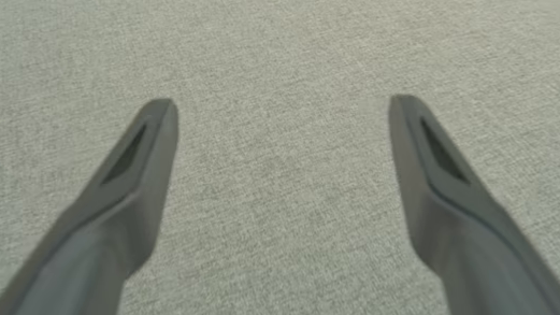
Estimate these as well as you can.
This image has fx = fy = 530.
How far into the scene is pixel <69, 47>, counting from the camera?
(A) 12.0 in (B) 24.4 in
A
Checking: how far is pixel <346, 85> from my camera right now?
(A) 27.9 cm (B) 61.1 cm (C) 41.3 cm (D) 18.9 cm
A
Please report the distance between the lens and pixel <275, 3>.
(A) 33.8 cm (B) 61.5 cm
A
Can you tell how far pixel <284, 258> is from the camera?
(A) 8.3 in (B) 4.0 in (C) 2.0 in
A
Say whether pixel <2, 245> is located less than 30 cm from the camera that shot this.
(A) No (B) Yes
B
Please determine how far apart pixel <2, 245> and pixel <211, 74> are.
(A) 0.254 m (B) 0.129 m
B
